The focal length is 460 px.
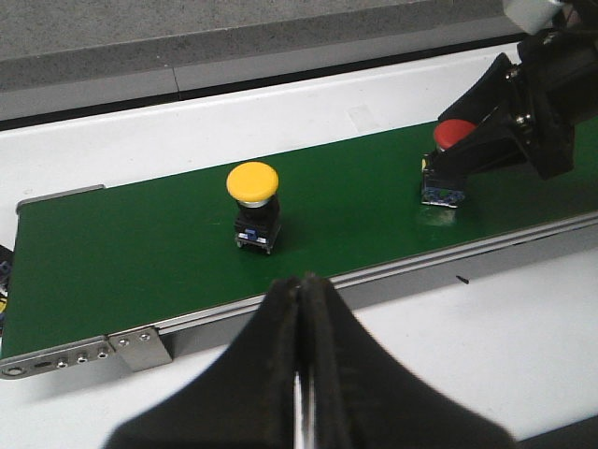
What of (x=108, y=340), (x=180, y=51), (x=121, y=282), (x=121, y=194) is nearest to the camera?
(x=108, y=340)

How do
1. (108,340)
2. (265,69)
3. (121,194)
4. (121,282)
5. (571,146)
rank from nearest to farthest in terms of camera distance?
(571,146) → (108,340) → (121,282) → (121,194) → (265,69)

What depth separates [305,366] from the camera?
0.108m

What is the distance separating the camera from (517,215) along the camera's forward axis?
40.4 cm

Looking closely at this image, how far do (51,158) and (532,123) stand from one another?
1.679ft

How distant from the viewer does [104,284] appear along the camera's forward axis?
1.206 feet

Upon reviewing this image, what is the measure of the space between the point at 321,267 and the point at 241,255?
0.068m

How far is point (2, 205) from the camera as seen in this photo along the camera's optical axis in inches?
19.95

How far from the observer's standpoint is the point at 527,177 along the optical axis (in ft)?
1.415

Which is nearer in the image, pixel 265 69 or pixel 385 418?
pixel 385 418

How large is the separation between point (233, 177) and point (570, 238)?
363 mm

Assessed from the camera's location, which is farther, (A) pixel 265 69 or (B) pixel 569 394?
(A) pixel 265 69

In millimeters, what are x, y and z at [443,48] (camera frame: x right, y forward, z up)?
(211, 677, 228)

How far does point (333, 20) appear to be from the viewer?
1.887 feet

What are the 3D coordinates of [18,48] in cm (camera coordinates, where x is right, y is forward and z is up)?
(-32.2, 52.8, 17.8)

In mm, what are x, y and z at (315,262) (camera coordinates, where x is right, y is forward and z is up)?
(13, 378, -48)

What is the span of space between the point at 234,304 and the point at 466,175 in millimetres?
214

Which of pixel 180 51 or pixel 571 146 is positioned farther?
pixel 180 51

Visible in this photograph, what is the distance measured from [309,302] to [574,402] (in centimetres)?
37.7

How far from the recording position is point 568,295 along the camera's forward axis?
0.435 meters

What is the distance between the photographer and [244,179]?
323 mm

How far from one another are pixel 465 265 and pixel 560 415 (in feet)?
0.479

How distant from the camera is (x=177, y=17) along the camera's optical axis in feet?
1.860
